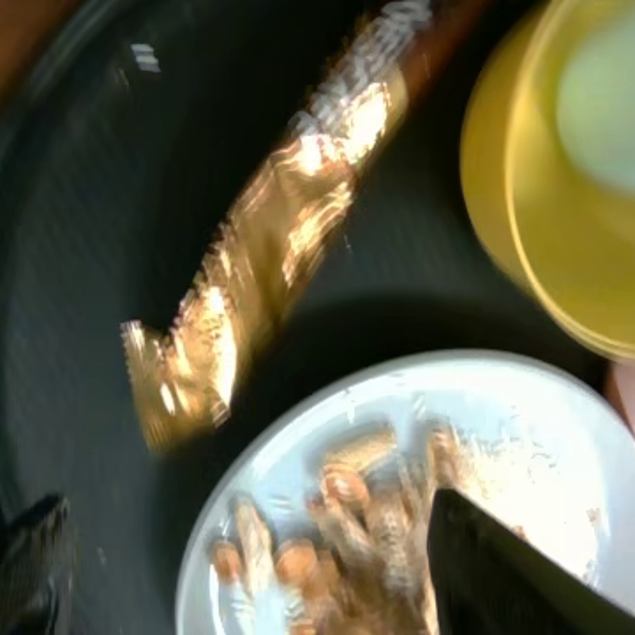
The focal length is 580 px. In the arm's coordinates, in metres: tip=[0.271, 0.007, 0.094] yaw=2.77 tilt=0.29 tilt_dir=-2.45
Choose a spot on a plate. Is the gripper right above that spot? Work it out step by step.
Plate: at (505, 397)
Where the gripper would land: (215, 373)
Offset right in the image ≈ 0.102 m
Offset up in the image ≈ -0.015 m
Image right, in the arm's axes = (cos(yaw), sin(yaw)) = (cos(2.77), sin(2.77)) = (-0.932, 0.363)
Image up, in the arm's axes = (-sin(yaw), cos(yaw)) = (-0.363, -0.932)
Move = offset right × image right + offset up × image up = 0.102 × (-0.932, 0.363) + (-0.015) × (-0.363, -0.932) = (-0.090, 0.051) m
New position = tip + move = (0.271, 0.007) + (-0.090, 0.051) = (0.181, 0.058) m
Distance to move = √((-0.090)² + 0.051²) = 0.103 m
Lined up (within 0.02 m)? 0.103 ≥ 0.02, so no
